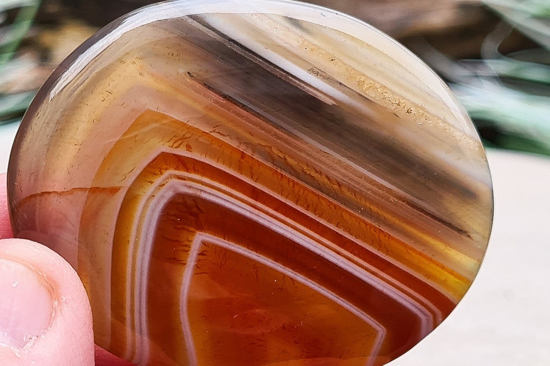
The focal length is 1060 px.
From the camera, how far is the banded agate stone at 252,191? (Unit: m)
0.126 m.
